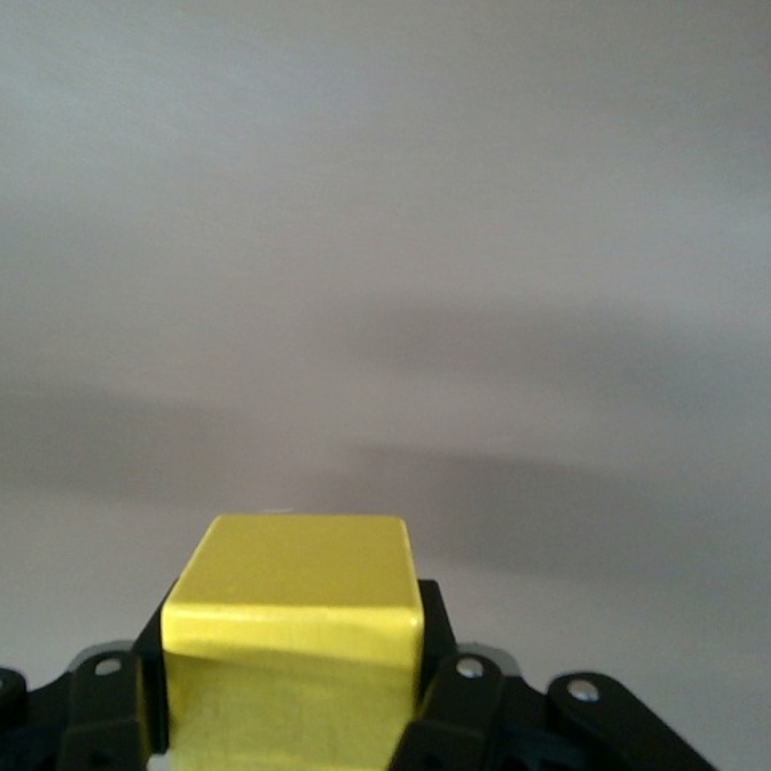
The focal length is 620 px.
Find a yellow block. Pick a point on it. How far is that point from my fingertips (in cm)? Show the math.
Where the fingertips would meet: at (310, 614), depth: about 16.4 cm
Yellow block: at (291, 617), depth: about 11.9 cm
Forward = object depth - fingertip depth = 11.9 - 16.4 = -4.5 cm
Right of the fingertips: about -0.1 cm
Down from the fingertips: about -1.6 cm
Straight-line distance = sqrt(forward^2 + right^2 + down^2) = sqrt((-4.5)^2 + (-0.1)^2 + (-1.6)^2) = 4.8 cm
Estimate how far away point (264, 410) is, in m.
0.284
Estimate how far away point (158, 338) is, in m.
0.277
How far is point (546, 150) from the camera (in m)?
0.247
